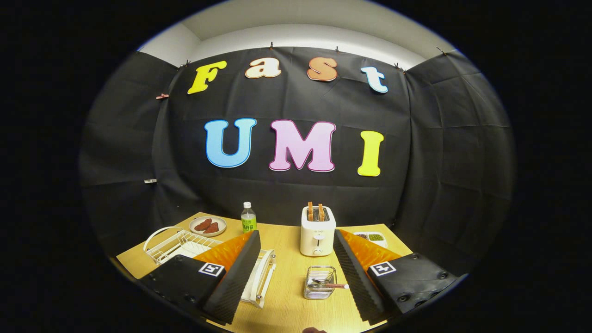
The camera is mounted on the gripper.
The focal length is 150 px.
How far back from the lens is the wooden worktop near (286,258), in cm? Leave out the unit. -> 47.4
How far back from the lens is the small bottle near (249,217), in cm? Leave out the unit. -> 52.7
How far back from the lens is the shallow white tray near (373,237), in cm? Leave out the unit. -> 57.6
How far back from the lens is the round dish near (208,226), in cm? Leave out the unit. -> 58.6
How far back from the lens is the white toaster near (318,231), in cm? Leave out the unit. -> 45.4
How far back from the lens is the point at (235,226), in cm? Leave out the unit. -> 66.9
